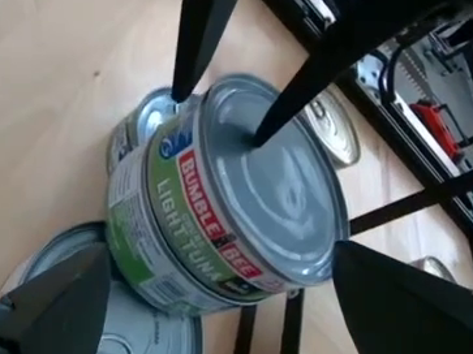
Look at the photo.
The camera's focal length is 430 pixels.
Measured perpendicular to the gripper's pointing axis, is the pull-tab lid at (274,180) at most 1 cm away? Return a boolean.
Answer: false
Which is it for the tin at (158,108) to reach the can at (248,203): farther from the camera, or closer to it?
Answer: closer
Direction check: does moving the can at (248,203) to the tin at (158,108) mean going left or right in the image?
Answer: left
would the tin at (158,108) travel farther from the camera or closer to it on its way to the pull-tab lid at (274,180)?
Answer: closer
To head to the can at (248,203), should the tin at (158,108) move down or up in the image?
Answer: down
